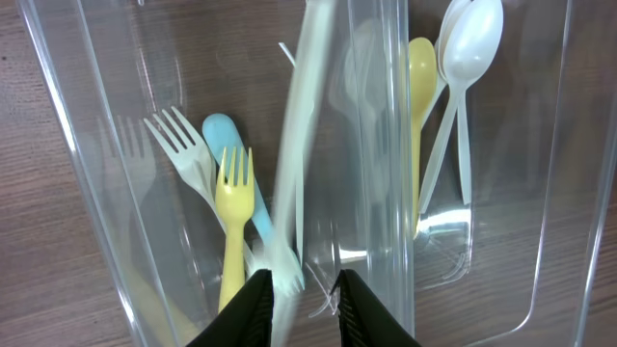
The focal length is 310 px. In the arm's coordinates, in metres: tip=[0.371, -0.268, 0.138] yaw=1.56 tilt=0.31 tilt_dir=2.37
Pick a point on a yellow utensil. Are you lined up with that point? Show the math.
Yellow utensil: at (234, 200)
Spot straight below the gripper: (265, 175)
Offset right in the picture ≈ -0.023 m
Offset up in the picture ≈ -0.010 m
Picture right, in the arm's axes = (cos(yaw), sin(yaw)) = (cos(1.56), sin(1.56)) = (0.011, 1.000)
Picture up, in the arm's axes = (-sin(yaw), cos(yaw)) = (-1.000, 0.011)
Move = offset right × picture right + offset up × picture up = -0.023 × (0.011, 1.000) + (-0.010) × (-1.000, 0.011) = (0.010, -0.023) m
Target = tip + move = (0.371, -0.268) + (0.010, -0.023) = (0.381, -0.291) m
Length of the move = √(0.010² + (-0.023)²) = 0.025 m
Lined up (within 0.02 m)? 0.025 ≥ 0.02, so no
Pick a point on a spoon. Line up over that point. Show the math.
Spoon: at (474, 39)
Spot straight below the gripper: (265, 175)
Offset right in the picture ≈ 0.143 m
Offset up in the picture ≈ 0.098 m
Picture right, in the arm's axes = (cos(yaw), sin(yaw)) = (cos(1.56), sin(1.56)) = (0.011, 1.000)
Picture up, in the arm's axes = (-sin(yaw), cos(yaw)) = (-1.000, 0.011)
Move = offset right × picture right + offset up × picture up = 0.143 × (0.011, 1.000) + 0.098 × (-1.000, 0.011) = (-0.096, 0.144) m
Target = tip + move = (0.371, -0.268) + (-0.096, 0.144) = (0.275, -0.124) m
Length of the move = √((-0.096)² + 0.144²) = 0.173 m
Lined up to begin with (within 0.02 m)? 0.173 ≥ 0.02, so no
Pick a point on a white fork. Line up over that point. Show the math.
White fork: at (191, 158)
Spot straight below the gripper: (265, 175)
Offset right in the picture ≈ -0.051 m
Offset up in the picture ≈ 0.015 m
Picture right, in the arm's axes = (cos(yaw), sin(yaw)) = (cos(1.56), sin(1.56)) = (0.011, 1.000)
Picture up, in the arm's axes = (-sin(yaw), cos(yaw)) = (-1.000, 0.011)
Move = offset right × picture right + offset up × picture up = -0.051 × (0.011, 1.000) + 0.015 × (-1.000, 0.011) = (-0.016, -0.051) m
Target = tip + move = (0.371, -0.268) + (-0.016, -0.051) = (0.355, -0.319) m
Length of the move = √((-0.016)² + (-0.051)²) = 0.053 m
Lined up to begin with (within 0.02 m)? 0.053 ≥ 0.02, so no
